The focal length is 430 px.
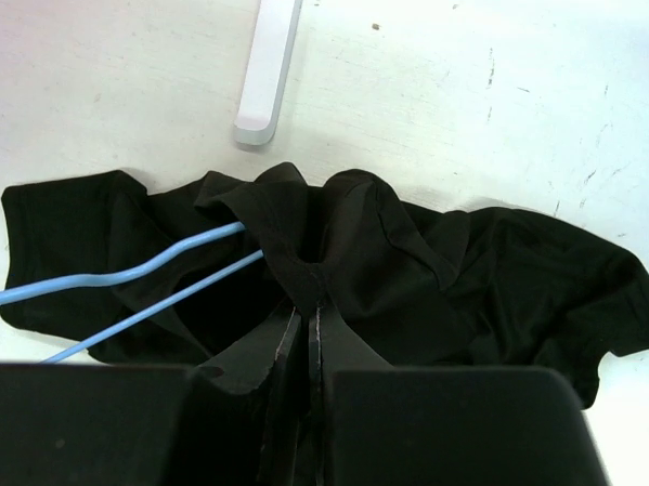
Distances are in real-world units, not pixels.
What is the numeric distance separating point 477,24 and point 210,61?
0.784 ft

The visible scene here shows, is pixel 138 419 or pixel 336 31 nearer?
pixel 138 419

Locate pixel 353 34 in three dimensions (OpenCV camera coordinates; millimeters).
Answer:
(26, -185, 375)

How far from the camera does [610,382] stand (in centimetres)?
37.3

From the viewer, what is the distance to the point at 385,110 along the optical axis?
1.228 feet

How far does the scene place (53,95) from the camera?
1.211ft

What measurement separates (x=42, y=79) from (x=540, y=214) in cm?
44.7

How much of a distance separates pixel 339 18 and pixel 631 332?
36.0 cm

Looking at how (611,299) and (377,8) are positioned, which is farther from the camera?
(377,8)

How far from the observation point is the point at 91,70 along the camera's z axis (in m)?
0.37

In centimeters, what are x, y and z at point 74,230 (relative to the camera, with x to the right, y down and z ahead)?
(-20.8, -1.1, 35.1)

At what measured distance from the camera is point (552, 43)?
1.239 feet

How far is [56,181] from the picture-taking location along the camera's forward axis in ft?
1.17

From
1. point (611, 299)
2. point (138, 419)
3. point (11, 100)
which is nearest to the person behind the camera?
point (138, 419)

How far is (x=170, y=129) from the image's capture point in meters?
0.37

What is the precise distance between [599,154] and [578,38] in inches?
4.18

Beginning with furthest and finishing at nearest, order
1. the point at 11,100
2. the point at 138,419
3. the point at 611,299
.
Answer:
the point at 11,100, the point at 611,299, the point at 138,419

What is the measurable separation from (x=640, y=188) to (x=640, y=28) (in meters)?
0.14

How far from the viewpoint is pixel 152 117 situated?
370 mm

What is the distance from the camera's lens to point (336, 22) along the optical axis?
0.38 metres

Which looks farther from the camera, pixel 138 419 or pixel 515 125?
pixel 515 125

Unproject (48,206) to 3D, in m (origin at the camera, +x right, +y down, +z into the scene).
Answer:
(-0.231, -0.031, 0.353)

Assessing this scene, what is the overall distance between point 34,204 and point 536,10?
0.47 meters
